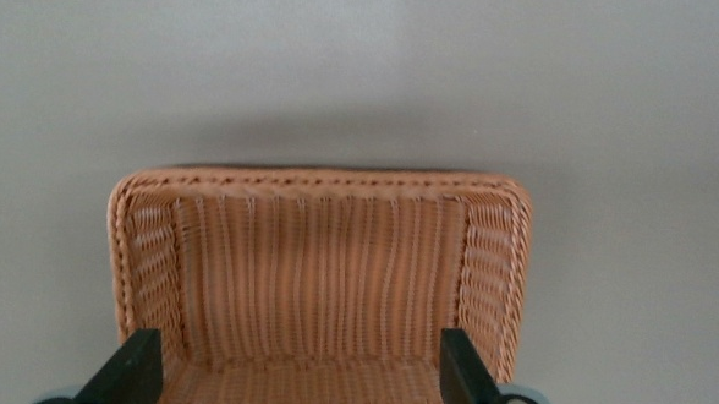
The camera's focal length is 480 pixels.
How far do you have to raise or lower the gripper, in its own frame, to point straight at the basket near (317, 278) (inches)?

down: 3.0

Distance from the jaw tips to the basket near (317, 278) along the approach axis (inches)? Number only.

11.1

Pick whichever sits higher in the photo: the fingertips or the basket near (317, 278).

The basket near (317, 278)

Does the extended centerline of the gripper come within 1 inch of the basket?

No

